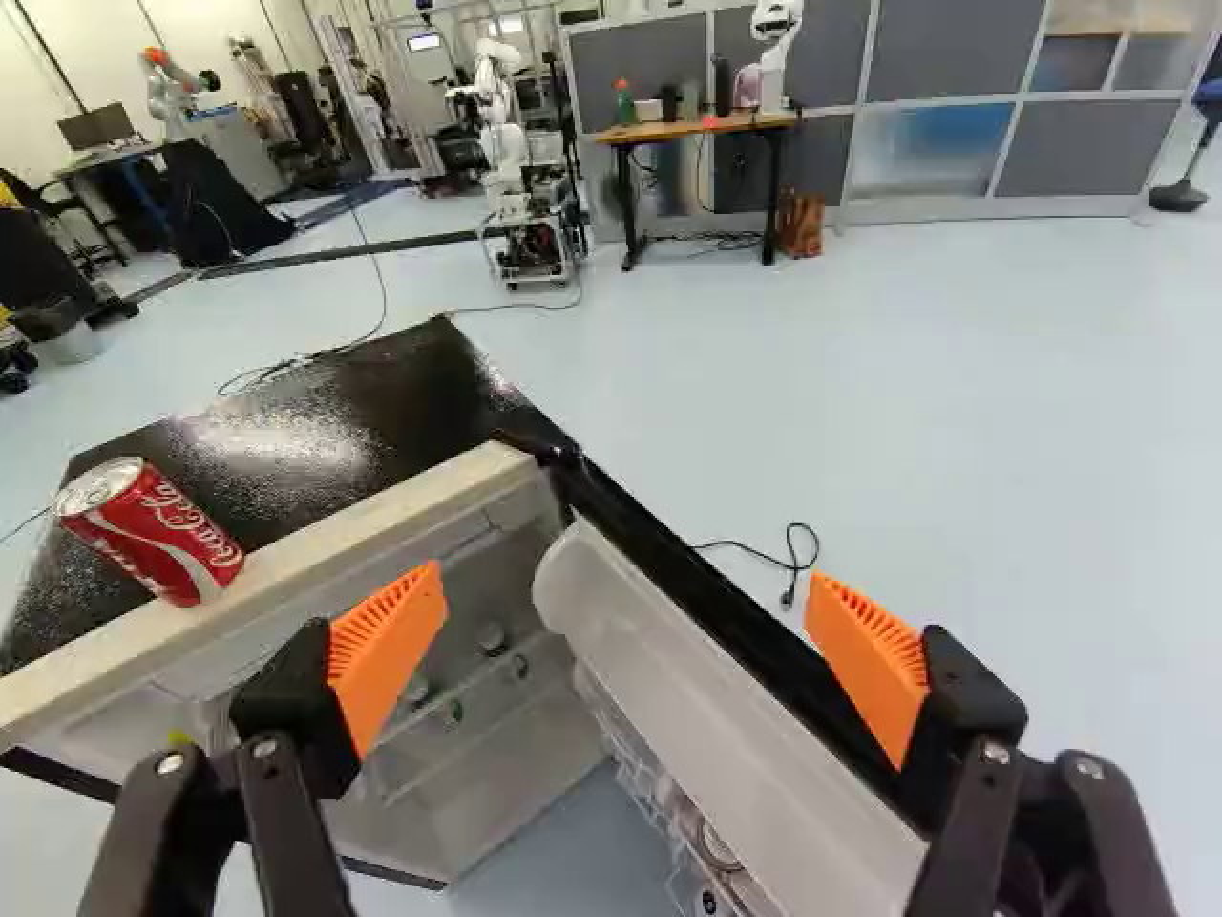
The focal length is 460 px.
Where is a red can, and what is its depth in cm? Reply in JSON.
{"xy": [121, 507], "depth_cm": 27.4}
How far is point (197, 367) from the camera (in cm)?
260.7
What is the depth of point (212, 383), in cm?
242.5
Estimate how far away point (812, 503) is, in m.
1.379
